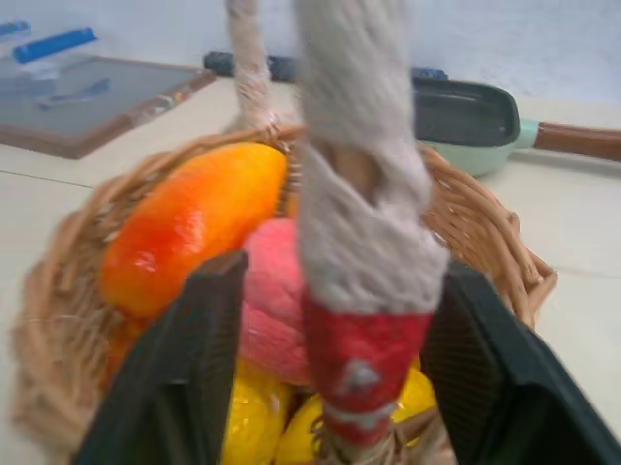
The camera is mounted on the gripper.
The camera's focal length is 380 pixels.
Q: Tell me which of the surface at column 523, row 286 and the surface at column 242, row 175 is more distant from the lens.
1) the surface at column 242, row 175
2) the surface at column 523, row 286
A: 1) the surface at column 242, row 175
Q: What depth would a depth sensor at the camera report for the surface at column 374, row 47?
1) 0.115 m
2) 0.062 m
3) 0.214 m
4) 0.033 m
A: 2) 0.062 m
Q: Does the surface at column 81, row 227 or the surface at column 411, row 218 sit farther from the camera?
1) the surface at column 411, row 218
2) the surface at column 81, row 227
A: 2) the surface at column 81, row 227
